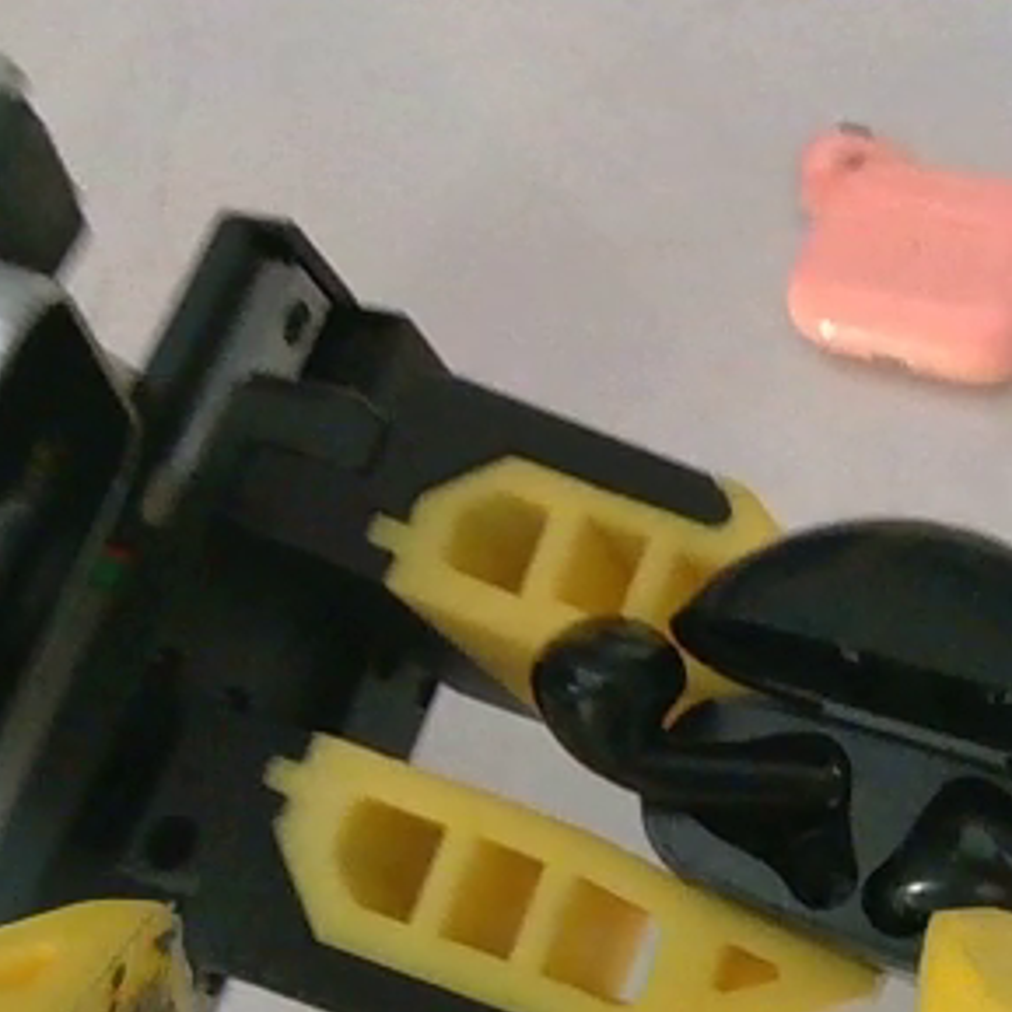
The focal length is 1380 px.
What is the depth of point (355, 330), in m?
0.189
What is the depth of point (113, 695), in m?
0.147
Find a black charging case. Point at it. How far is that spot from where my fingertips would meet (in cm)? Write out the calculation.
Where the fingertips would meet: at (548, 971), depth ≈ 9.4 cm
Black charging case: at (940, 642), depth ≈ 12.2 cm
Ahead = object depth - fingertip depth = 12.2 - 9.4 = 2.8 cm
Right of the fingertips ≈ 3.5 cm
Down from the fingertips ≈ -1.9 cm
Straight-line distance = √(ahead² + right² + down²) = √(2.8² + 3.5² + (-1.9)²) = 4.9 cm
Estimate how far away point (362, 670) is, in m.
0.183
